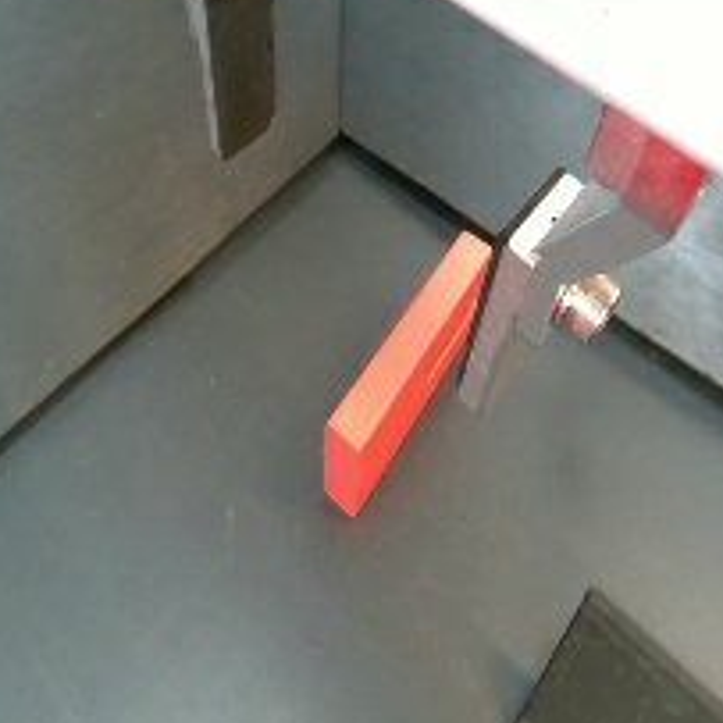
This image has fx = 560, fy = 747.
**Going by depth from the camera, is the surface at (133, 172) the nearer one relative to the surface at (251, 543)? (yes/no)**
No.

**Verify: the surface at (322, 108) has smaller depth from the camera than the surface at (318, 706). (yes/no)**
No.

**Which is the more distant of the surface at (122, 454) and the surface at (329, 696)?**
It's the surface at (122, 454).

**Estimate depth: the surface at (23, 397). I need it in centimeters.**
Maybe 22.9 cm.

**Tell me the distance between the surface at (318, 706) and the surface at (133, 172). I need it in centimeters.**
I get 19.5 cm.

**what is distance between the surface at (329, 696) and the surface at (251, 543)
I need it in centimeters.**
It comes to 5.3 cm.

